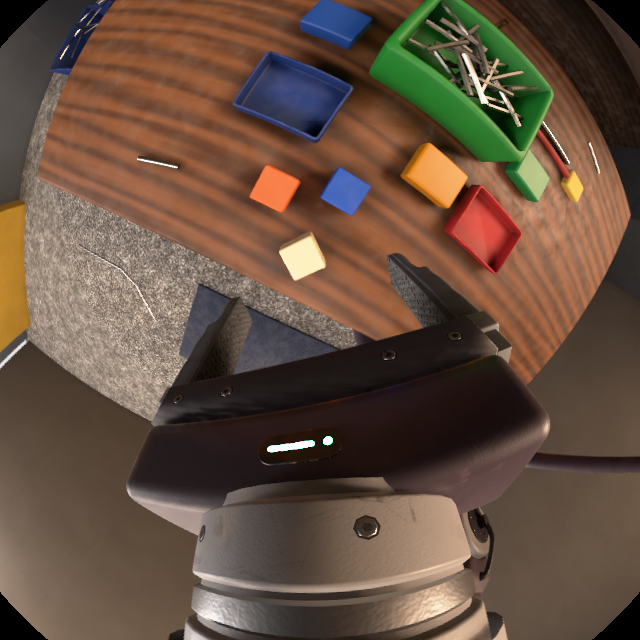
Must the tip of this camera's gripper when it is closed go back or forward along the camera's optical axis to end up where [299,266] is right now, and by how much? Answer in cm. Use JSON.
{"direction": "forward", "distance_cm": 22.9}

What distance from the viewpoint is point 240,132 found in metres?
0.336

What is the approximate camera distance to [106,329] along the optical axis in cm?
129.8

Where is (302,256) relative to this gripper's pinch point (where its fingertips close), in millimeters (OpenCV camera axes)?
(-26, -81, 221)

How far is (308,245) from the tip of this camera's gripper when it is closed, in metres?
0.234

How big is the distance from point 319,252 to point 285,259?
0.187 feet

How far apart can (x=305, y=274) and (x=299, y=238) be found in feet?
0.205

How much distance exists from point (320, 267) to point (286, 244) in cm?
7.2

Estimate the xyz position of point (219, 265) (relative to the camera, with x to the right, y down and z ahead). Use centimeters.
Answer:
(-49.2, -26.7, 115.4)

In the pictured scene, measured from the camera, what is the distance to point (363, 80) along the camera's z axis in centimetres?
29.3

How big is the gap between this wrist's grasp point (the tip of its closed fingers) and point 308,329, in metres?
1.172

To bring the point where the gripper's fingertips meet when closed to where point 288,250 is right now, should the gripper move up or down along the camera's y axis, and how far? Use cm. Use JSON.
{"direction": "up", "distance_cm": 9.1}

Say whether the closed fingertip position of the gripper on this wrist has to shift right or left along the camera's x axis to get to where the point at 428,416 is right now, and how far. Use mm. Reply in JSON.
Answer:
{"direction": "right", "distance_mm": 26}

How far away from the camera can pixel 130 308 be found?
123.6cm

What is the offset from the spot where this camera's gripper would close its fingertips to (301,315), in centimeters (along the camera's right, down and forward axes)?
(-9.3, -0.1, 112.5)

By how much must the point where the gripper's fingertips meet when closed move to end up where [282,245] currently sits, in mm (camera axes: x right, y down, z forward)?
(-63, -108, 245)

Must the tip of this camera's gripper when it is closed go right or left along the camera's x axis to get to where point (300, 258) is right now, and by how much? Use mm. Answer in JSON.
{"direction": "left", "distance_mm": 29}

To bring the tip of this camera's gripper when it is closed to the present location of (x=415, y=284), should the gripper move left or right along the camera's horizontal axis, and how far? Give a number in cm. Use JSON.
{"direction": "right", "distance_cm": 5.3}

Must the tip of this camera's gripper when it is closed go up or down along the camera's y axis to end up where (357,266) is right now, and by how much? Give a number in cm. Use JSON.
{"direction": "up", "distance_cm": 7.9}

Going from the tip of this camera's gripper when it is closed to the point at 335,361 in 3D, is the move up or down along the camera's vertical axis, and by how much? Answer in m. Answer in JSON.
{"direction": "down", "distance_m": 0.035}
